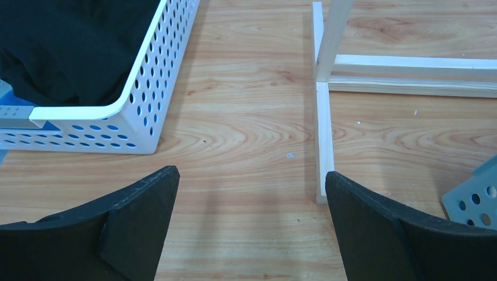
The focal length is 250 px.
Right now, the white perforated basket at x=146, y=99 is 130mm from the gripper tips.
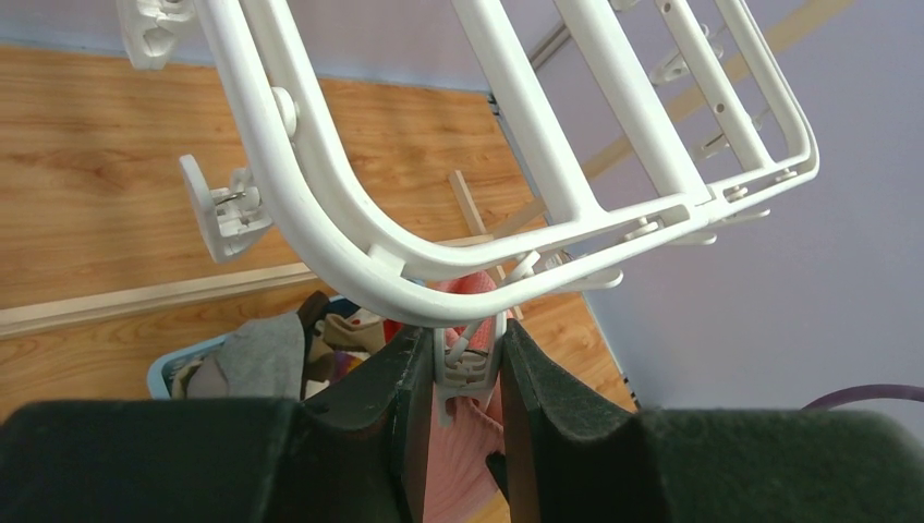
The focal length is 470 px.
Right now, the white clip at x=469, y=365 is 19mm from the gripper tips.
